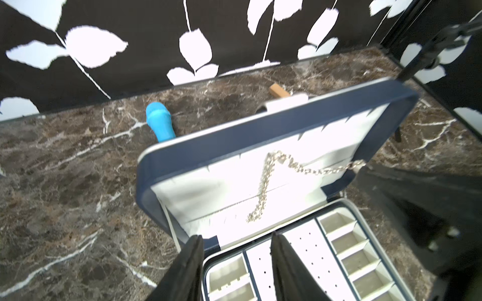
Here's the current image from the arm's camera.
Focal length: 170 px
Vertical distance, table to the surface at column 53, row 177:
0 mm
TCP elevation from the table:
212 mm
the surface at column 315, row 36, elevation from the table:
51 mm
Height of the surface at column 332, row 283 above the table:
70 mm
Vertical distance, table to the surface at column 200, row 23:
119 mm
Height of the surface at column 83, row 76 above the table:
48 mm
